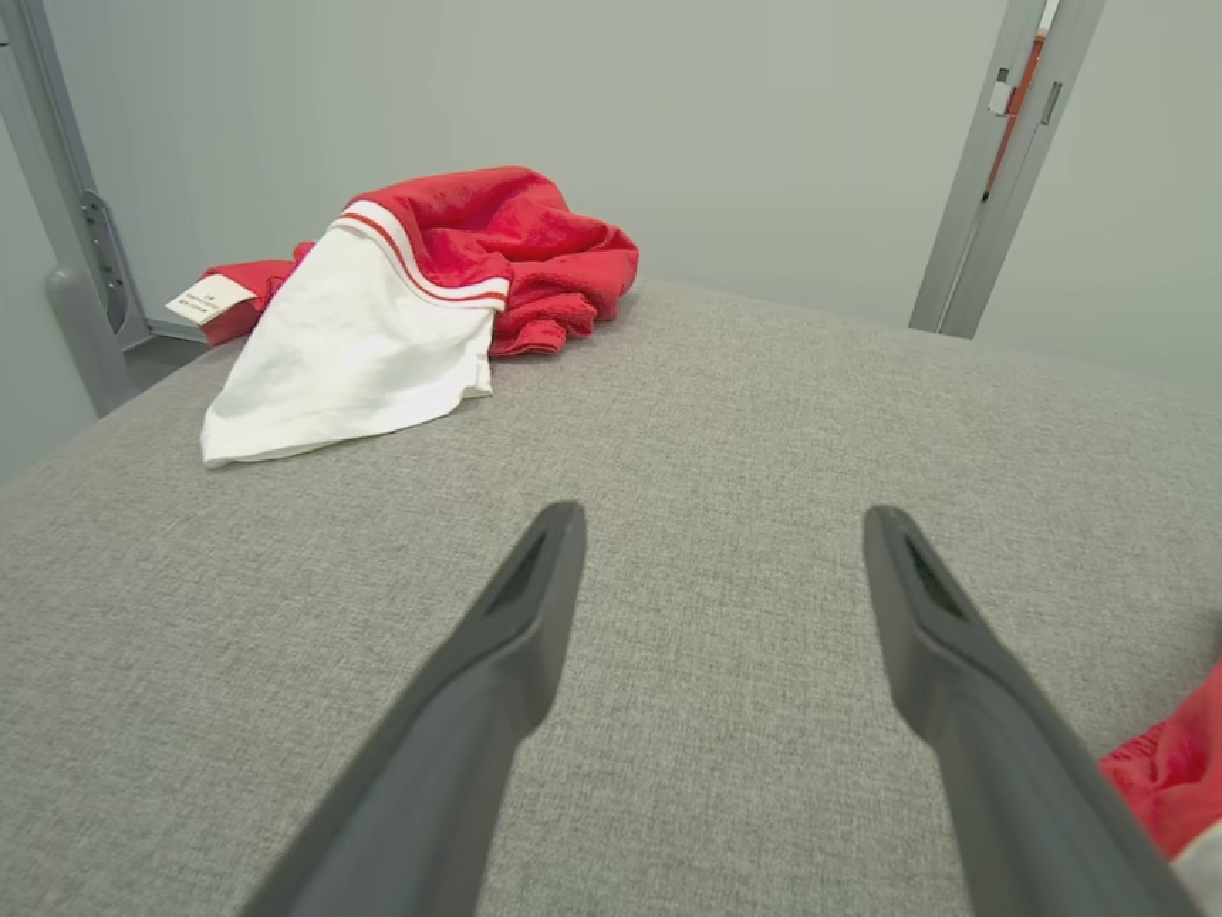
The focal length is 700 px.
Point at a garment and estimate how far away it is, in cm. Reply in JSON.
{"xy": [453, 275], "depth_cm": 32.5}
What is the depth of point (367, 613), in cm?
21.1
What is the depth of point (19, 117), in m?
0.547
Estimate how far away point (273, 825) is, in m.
0.164
